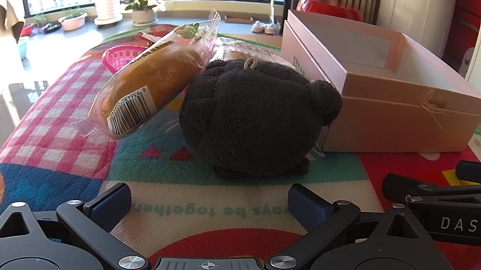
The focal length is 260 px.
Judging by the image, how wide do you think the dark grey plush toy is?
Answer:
around 7.9 cm
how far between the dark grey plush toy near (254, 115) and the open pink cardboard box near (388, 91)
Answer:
around 10.3 cm
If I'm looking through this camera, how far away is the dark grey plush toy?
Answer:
around 13.2 cm
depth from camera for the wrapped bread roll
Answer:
around 14.1 cm
